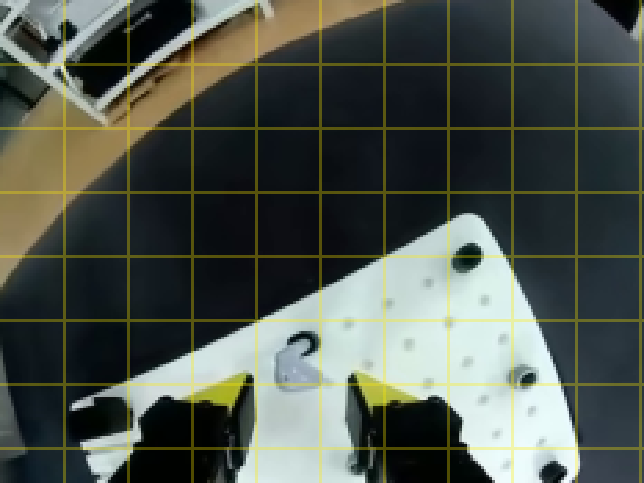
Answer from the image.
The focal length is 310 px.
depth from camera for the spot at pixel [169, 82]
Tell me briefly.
Roughly 141.9 centimetres from the viewpoint.
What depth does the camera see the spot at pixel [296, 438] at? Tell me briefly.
The depth is 12.2 centimetres.
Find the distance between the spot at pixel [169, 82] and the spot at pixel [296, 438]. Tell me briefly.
~183.4 centimetres
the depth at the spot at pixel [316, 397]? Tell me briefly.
12.7 centimetres.
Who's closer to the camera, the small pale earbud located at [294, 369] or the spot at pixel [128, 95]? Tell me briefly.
Going with the small pale earbud located at [294, 369].
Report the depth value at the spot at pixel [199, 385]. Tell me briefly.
Depth: 13.8 centimetres.
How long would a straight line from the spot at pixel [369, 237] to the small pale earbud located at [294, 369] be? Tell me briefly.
About 7.4 centimetres, straight-line.
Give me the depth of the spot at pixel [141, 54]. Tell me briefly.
Close to 129.5 centimetres.
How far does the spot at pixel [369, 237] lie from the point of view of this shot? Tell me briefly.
The depth is 15.0 centimetres.
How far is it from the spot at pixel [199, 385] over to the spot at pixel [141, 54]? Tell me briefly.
~188.3 centimetres
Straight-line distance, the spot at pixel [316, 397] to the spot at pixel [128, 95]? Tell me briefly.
Looks like 197.9 centimetres.
